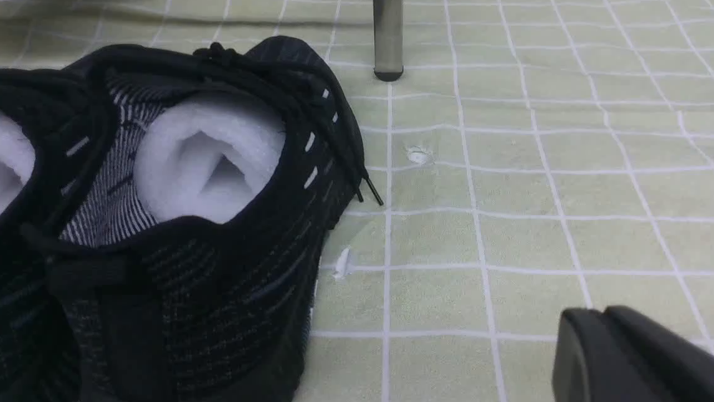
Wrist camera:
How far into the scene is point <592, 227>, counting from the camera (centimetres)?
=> 33.2 cm
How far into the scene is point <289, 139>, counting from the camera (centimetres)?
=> 27.4 cm
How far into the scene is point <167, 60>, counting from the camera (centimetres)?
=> 30.6 cm
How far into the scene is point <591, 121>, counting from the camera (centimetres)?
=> 41.5 cm
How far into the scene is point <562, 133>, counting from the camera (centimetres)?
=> 40.5 cm
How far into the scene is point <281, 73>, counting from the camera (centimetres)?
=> 32.9 cm
